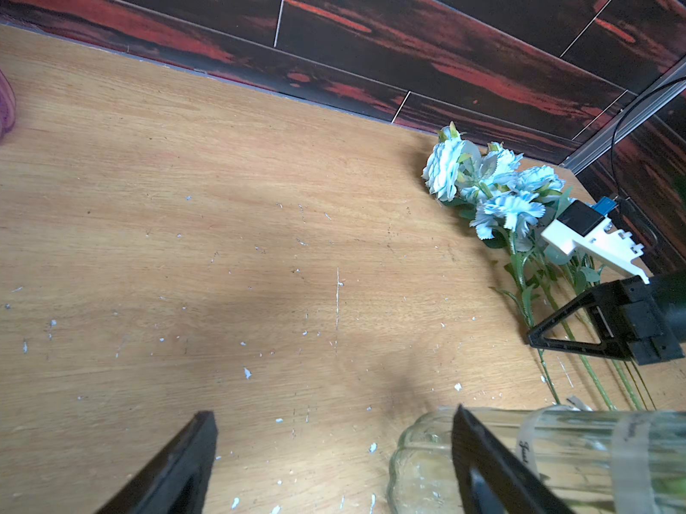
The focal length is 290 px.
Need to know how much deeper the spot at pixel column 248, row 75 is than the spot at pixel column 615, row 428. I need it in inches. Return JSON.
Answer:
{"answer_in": 10.9}
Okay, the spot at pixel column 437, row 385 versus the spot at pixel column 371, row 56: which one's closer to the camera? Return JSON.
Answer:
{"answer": "spot at pixel column 437, row 385"}
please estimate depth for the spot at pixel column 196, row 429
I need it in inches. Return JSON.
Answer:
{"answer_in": 3.1}
